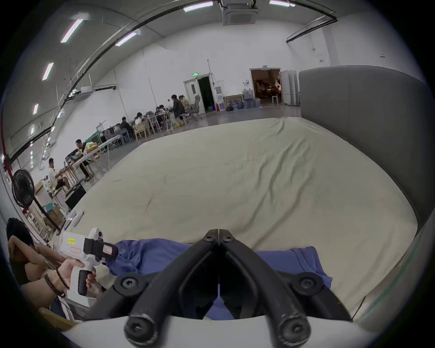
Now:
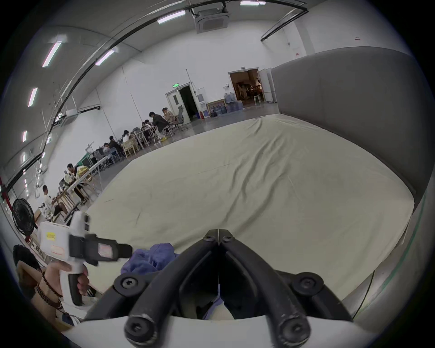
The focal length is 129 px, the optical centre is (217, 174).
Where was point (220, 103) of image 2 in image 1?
[237, 98]
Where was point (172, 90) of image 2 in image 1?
[190, 78]
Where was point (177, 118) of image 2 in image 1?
[192, 107]
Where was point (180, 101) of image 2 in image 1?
[197, 91]
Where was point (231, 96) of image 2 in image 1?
[250, 92]
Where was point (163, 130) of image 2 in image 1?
[177, 117]
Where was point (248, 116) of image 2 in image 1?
[265, 115]
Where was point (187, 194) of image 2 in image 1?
[207, 185]
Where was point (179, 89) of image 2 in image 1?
[198, 79]
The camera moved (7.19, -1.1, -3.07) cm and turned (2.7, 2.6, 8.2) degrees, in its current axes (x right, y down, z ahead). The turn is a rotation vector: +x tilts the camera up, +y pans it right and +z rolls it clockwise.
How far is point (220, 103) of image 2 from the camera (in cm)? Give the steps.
In image 1: (237, 98)
Lens distortion: too large to triangulate
Depth ≈ 583.5 cm
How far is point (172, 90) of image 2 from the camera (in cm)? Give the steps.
In image 1: (190, 78)
Lens distortion: too large to triangulate
Depth ≈ 562.8 cm
